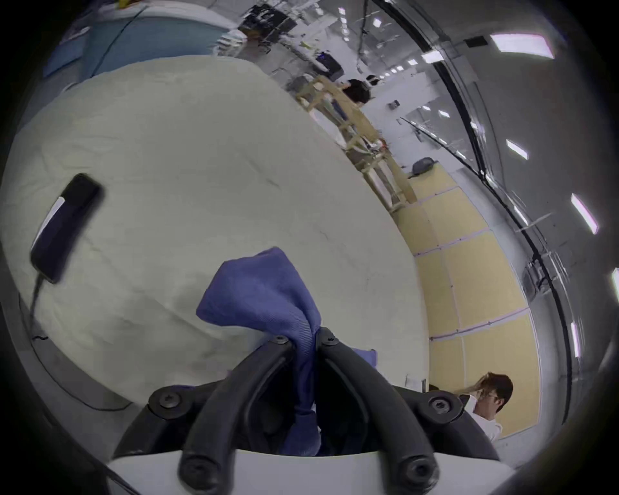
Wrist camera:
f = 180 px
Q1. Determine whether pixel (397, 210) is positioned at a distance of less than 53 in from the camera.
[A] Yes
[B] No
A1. [B] No

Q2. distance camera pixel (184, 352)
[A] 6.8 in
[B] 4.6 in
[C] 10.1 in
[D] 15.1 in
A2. [A] 6.8 in

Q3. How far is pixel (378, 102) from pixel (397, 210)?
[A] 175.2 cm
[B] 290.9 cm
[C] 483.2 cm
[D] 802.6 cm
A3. [C] 483.2 cm

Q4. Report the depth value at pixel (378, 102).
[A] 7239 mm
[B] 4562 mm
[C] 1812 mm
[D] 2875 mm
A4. [B] 4562 mm

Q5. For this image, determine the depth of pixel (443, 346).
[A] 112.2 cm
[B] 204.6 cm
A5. [A] 112.2 cm

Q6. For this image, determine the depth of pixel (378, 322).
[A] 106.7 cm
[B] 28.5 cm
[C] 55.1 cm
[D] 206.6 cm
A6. [C] 55.1 cm

